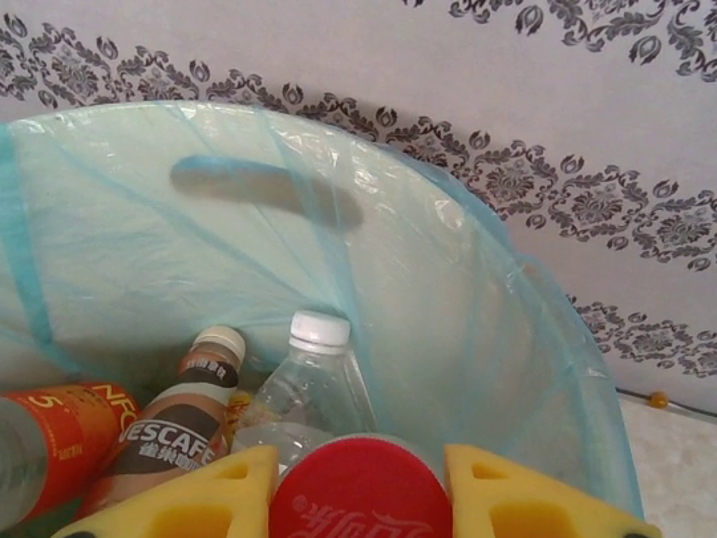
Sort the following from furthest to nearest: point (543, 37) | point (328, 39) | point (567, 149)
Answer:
point (567, 149)
point (328, 39)
point (543, 37)

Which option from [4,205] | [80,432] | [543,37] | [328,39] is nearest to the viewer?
[4,205]

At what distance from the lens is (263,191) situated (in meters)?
0.244

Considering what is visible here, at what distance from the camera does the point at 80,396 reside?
0.263 m

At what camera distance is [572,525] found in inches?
2.69

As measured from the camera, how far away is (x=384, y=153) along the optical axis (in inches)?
8.03

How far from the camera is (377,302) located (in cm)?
26.2

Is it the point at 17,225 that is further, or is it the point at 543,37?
the point at 543,37

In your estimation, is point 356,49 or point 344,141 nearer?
point 344,141

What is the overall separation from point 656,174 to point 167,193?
27.8cm

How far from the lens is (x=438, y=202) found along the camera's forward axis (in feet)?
0.657

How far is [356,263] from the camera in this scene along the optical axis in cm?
25.6

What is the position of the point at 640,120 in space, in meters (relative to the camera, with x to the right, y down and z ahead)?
(0.156, -0.082, 0.288)

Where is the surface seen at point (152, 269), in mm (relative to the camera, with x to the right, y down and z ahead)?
(-106, 0, 267)

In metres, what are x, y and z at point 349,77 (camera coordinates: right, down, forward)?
(-0.005, -0.112, 0.307)

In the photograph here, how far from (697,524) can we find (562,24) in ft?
1.402

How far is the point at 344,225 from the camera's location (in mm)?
244

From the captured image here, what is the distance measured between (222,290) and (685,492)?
438 mm

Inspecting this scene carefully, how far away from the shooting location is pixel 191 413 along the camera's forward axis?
0.872ft

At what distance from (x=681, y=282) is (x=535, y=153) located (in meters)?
0.164

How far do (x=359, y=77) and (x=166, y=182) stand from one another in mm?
133

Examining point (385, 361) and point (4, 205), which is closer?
point (4, 205)

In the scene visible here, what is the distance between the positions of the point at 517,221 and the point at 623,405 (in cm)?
24.6
